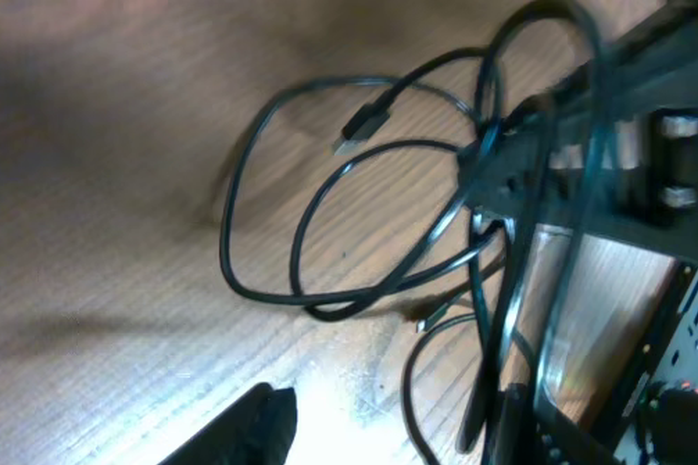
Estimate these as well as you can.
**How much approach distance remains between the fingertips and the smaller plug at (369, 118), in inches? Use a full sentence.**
Moving straight along its axis, the tool tip reaches the level of the smaller plug at (369, 118) after 7.5 in.

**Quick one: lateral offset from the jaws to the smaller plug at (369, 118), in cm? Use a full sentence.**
For the fingers to line up with the smaller plug at (369, 118), the hand should shift 1.3 cm to the left.

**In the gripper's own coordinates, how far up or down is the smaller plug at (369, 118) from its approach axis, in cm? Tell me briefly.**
It's 2.7 cm up in the gripper's frame.

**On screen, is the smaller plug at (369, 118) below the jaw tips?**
No.

